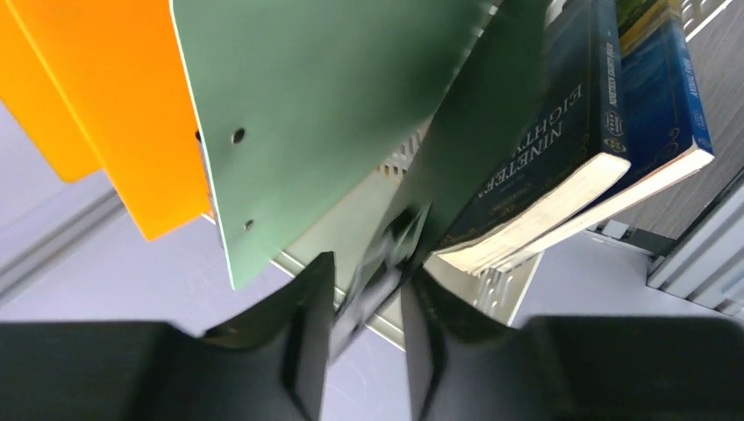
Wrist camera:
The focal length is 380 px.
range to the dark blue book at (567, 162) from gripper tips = 5.0 in
